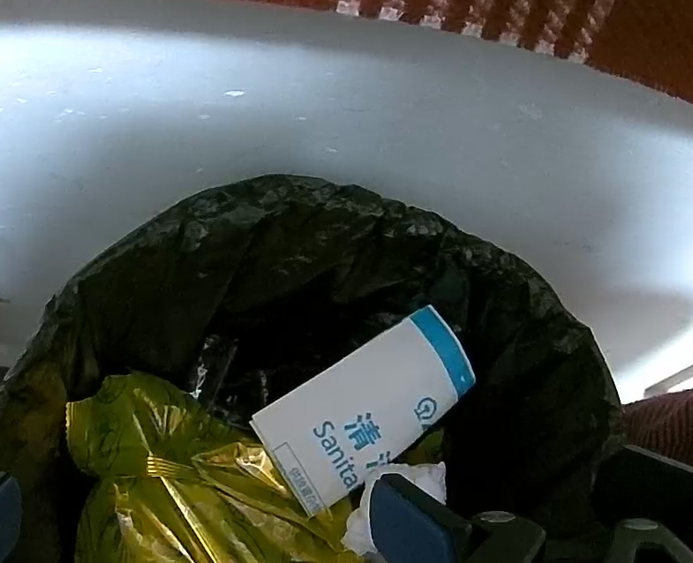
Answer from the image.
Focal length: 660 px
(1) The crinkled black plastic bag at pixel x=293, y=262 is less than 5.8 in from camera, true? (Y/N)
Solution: N
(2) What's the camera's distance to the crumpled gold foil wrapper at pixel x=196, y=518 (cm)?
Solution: 25.4 cm
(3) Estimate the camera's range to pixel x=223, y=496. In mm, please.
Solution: 280 mm
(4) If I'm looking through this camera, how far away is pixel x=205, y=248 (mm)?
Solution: 282 mm
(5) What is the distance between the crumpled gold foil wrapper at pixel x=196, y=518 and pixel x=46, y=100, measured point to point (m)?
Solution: 0.198 m
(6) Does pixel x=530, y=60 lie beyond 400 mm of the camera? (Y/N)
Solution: N
